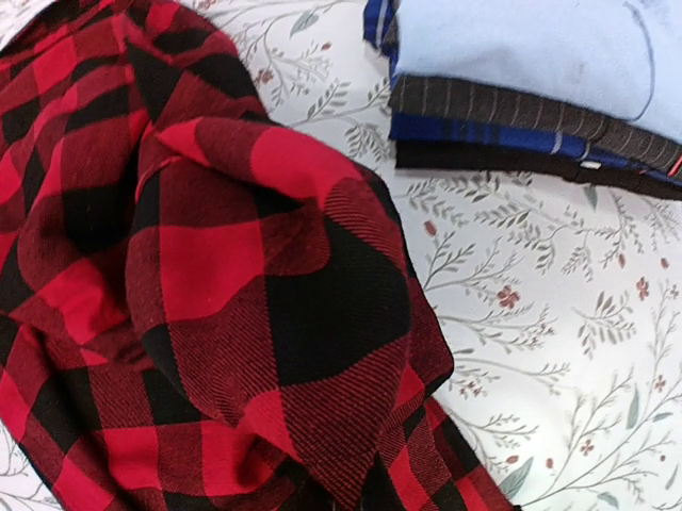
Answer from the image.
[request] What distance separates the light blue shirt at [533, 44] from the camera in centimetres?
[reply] 11.8cm
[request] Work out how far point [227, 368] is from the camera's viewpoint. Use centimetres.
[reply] 10.0cm
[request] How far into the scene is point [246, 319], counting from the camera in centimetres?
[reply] 10.3cm
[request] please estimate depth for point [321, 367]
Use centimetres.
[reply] 8.6cm
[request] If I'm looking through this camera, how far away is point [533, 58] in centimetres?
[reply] 12.0cm
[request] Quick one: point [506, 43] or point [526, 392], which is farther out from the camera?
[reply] Point [526, 392]
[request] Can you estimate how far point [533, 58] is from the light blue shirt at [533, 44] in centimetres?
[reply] 0.6cm
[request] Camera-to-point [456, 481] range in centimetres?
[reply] 16.9cm
